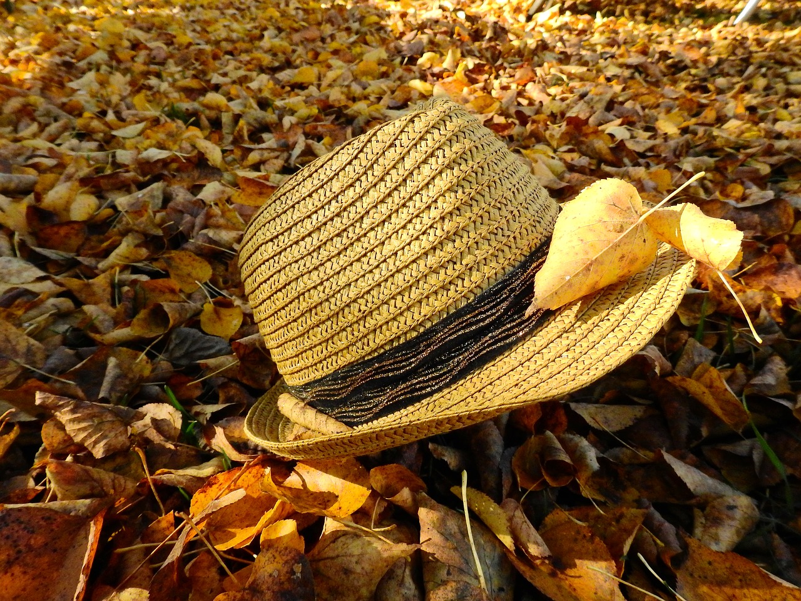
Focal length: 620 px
The spot at pixel x=545, y=460 appears at a camera distance of 395 mm.
From where the picture was taken, the hat crown at pixel x=387, y=239 is about 339 mm away.
Relative to the camera, the hat brim at pixel x=511, y=372 sits at a depth of 334 mm.
A straight line from the dark ribbon on hat at pixel x=432, y=352 to the leaf resting on hat at pixel x=622, y=242 would be 119 mm long.
